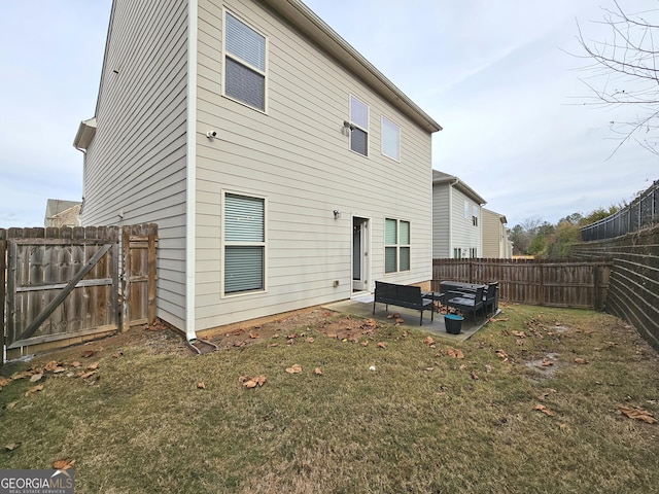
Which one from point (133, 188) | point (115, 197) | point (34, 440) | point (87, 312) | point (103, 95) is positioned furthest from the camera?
point (103, 95)

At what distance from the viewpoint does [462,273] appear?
12375 millimetres

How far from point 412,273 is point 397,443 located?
8677 millimetres

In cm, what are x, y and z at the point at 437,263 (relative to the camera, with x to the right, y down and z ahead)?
(515, 81, 1313)

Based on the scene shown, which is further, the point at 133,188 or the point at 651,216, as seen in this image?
the point at 133,188

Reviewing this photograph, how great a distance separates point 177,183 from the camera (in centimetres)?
482

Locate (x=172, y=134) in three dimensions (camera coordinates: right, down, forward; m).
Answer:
(-2.87, -2.06, 5.02)

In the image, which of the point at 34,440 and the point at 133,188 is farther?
the point at 133,188

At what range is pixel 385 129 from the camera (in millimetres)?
9367

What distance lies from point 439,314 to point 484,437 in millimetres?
4588

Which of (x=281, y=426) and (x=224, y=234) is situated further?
(x=224, y=234)

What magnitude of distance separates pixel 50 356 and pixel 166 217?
2648 millimetres

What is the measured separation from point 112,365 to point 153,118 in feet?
16.1

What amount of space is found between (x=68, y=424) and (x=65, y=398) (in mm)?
619

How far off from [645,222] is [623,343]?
2.89 m

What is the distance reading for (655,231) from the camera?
482 cm

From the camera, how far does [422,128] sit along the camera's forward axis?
37.9ft

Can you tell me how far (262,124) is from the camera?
5645 mm

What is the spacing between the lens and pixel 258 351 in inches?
164

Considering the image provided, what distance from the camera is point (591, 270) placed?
8.95 metres

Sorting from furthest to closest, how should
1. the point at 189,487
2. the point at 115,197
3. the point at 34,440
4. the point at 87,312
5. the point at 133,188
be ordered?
the point at 115,197
the point at 133,188
the point at 87,312
the point at 34,440
the point at 189,487

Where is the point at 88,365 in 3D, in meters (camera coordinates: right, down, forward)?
(-3.24, 1.59, 3.68)

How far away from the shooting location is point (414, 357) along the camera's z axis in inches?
159
